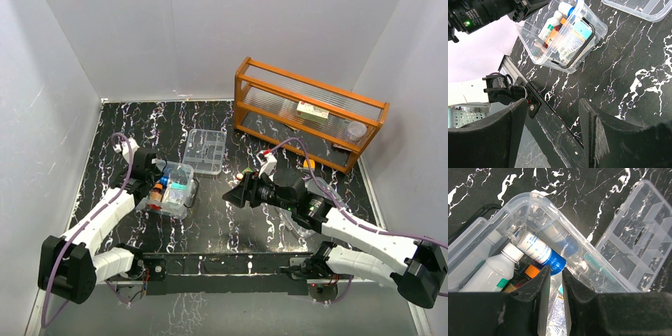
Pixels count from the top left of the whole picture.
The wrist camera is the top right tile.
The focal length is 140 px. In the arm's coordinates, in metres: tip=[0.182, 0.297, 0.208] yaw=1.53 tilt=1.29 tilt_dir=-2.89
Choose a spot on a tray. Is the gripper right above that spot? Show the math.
Tray: pixel (633, 8)
Spot straight below the gripper: (620, 111)
Offset right in the image ≈ 0.060 m
Offset up in the image ≈ 0.217 m
Image right, in the arm's axes = (cos(yaw), sin(yaw)) = (cos(1.53), sin(1.53)) = (0.041, 0.999)
Image up, in the arm's axes = (-sin(yaw), cos(yaw)) = (-0.999, 0.041)
Move = offset right × image right + offset up × image up = 0.060 × (0.041, 0.999) + 0.217 × (-0.999, 0.041) = (-0.214, 0.069) m
New position = tip + move = (0.182, 0.297) + (-0.214, 0.069) = (-0.032, 0.366) m
Distance to move = √((-0.214)² + 0.069²) = 0.225 m
Lined up (within 0.02 m)? 0.225 ≥ 0.02, so no
